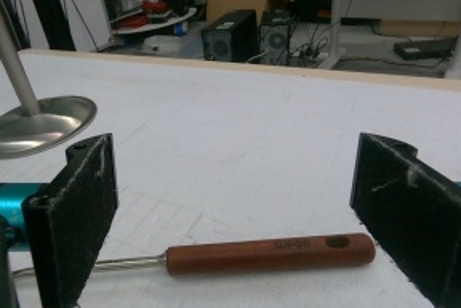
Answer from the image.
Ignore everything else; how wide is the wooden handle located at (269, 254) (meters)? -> 0.018
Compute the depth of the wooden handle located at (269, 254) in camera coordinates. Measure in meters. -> 0.205
